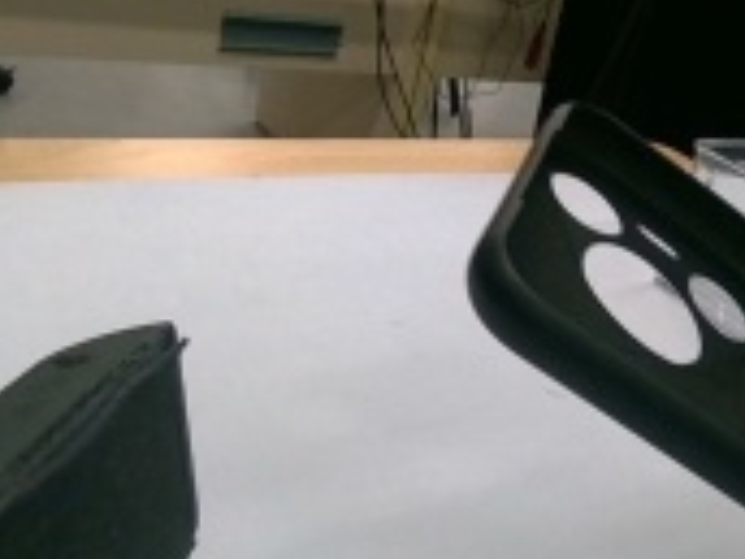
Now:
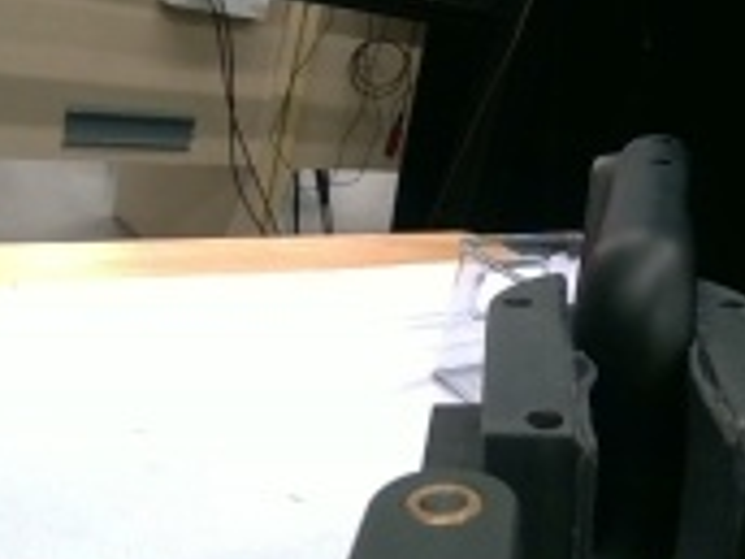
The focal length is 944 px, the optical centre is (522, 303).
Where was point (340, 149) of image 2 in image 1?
[482, 58]
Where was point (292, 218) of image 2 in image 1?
[431, 126]
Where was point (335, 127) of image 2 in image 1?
[478, 36]
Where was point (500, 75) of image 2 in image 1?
out of view
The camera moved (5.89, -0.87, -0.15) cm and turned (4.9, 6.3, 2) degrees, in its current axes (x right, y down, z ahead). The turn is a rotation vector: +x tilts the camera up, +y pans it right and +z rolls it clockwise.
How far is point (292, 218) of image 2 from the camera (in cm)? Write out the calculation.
In image 1: (431, 126)
Lens distortion: small
Without the rotation = (431, 126) rotated by (-4.9, -6.3, -2) degrees = (322, 211)
Disparity in x = 322 − 292 = 30 px
Pixels from centre = 322 − 522 = -200 px
Depth = (focal length × move right − pixels from centre × move ahead) ÷ disparity = (944 × 5.89 − (-200) × (-0.15)) ÷ 30 = (5560.16 − 30) ÷ 30 = 5530.16 ÷ 30 = 184.3 cm
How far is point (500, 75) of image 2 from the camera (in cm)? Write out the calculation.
In image 1: out of view, so can't triangulate
Estimated depth ≈ 151.8 cm
